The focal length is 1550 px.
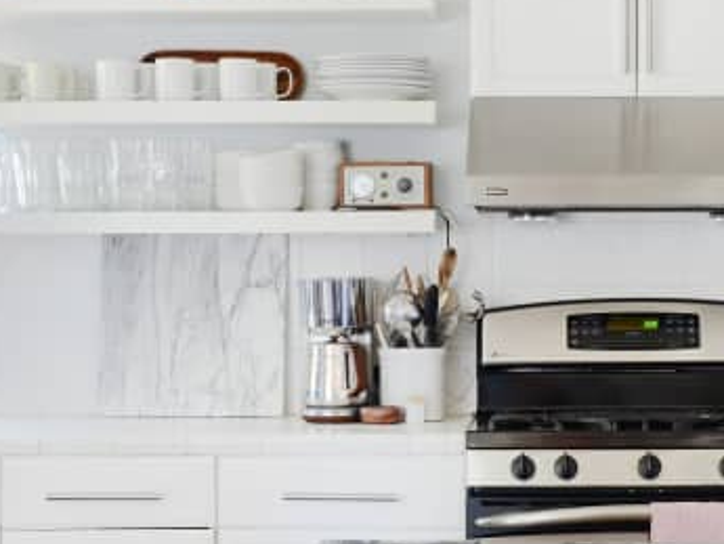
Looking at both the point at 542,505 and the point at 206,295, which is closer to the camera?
the point at 542,505

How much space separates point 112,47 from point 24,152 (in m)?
0.44

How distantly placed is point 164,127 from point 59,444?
108 cm

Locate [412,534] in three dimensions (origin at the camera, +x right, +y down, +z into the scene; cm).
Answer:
(12, 64, 380)

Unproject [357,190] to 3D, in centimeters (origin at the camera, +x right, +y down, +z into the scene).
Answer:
(-1, -22, 427)

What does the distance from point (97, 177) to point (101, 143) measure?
10 centimetres

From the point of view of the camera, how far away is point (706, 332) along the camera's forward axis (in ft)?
14.1

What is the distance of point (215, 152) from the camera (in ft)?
14.8

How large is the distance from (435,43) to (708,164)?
3.24 feet

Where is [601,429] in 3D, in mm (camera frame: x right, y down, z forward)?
(591, 390, 3787)

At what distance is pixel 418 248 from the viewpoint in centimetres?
447

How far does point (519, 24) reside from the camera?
4015mm

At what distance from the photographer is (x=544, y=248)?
14.5ft

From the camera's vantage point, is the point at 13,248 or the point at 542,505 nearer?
the point at 542,505

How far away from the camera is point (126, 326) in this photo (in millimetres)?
4535

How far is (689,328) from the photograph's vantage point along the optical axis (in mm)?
4302

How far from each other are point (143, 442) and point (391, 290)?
910mm

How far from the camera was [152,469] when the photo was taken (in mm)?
3860

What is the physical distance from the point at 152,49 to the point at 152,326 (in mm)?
804

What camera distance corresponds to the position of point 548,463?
374 centimetres

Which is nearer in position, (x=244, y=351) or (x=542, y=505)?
(x=542, y=505)
